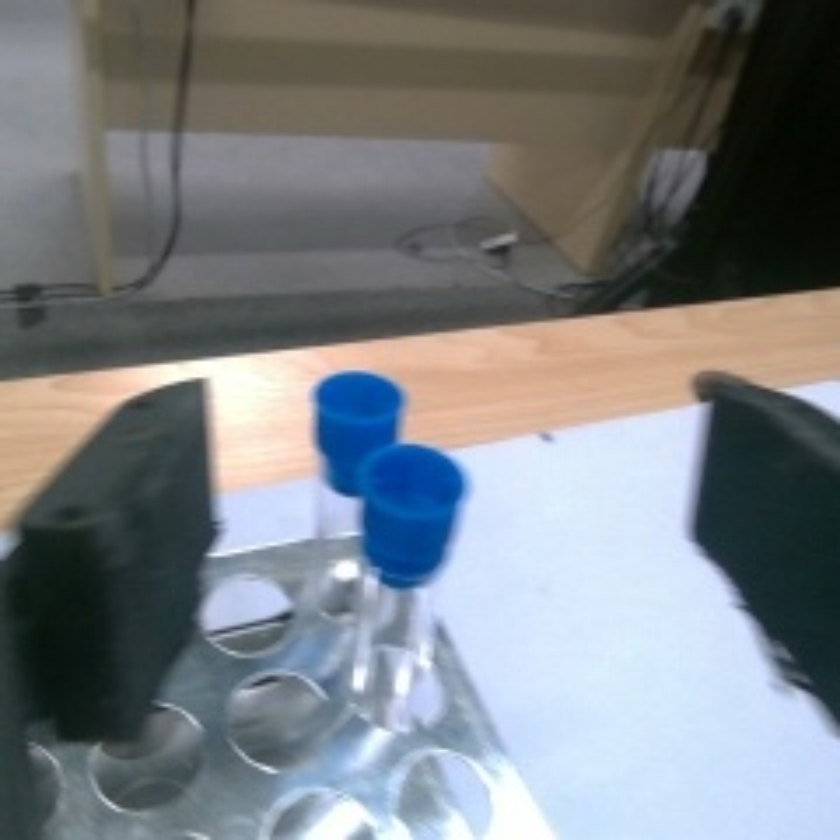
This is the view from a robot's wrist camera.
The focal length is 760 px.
Question: how long is the blue cap at pixel (411, 474) actually, not in the image
A rough figure will do. Reply in plain English.
Answer: At full length, the blue cap at pixel (411, 474) measures close to 1 in.

Question: Looking at this photo, what's the depth of the blue cap at pixel (411, 474)? A rough figure will do. Reply in plain English.
Answer: Relative to the camera, the blue cap at pixel (411, 474) sits at a depth of 5 in.

Question: Is the blue cap at pixel (411, 474) small enough across to fit a 1 in opening?
Answer: yes

